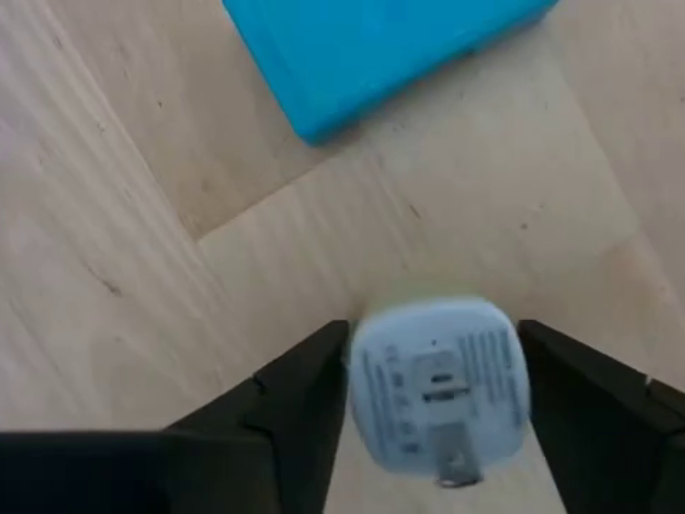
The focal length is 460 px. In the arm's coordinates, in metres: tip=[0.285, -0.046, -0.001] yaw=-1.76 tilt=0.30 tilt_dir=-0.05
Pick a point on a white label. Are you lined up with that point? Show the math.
White label: at (438, 397)
Where the gripper would land: (433, 337)
Offset right in the image: about -0.001 m
Offset up in the image: about -0.002 m
Image right, in the arm's axes = (cos(yaw), sin(yaw)) = (cos(-1.76), sin(-1.76)) = (-0.188, -0.982)
Image up, in the arm's axes = (-sin(yaw), cos(yaw)) = (0.982, -0.188)
Move = offset right * image right + offset up * image up = -0.001 * (-0.188, -0.982) + (-0.002) * (0.982, -0.188) = (-0.002, 0.001) m
Goal = tip + move = (0.285, -0.046) + (-0.002, 0.001) = (0.283, -0.045) m
Length of the move = sqrt((-0.002)^2 + 0.001^2) = 0.002 m
Lined up (within 0.02 m)? 0.002 < 0.02, so yes
